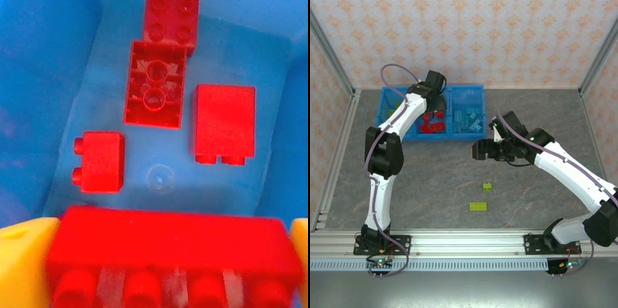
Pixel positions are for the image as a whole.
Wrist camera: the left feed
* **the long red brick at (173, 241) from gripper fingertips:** 0.4 in
